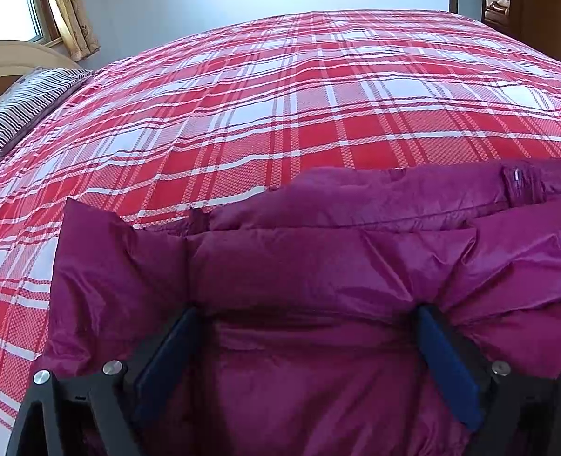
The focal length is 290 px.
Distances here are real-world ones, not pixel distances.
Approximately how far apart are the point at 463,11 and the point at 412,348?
170.16 inches

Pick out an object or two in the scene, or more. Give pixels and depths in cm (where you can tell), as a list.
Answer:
- large magenta puffer jacket (325, 261): 10.1 cm
- striped pillow (23, 112)
- red-and-white plaid bed (302, 103): 26.6 cm

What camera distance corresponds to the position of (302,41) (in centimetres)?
46.6

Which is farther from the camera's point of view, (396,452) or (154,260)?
(154,260)

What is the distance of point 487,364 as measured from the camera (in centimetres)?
5.9

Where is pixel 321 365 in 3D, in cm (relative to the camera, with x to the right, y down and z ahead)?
(1.4, 4.9, 9.3)

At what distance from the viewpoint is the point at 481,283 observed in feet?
0.302

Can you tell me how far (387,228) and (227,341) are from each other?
0.076m

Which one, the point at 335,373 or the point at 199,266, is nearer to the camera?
the point at 335,373

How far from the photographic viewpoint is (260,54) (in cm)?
43.9

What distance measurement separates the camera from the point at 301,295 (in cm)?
10.0

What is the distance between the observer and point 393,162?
0.605 ft

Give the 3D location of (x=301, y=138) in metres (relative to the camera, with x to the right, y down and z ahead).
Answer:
(0.016, -0.073, 0.226)

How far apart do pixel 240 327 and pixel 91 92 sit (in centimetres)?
85.5

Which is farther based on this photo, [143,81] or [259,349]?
[143,81]

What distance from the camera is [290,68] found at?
1.145ft

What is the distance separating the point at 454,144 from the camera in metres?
0.188

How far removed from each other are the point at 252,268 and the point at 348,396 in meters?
0.058
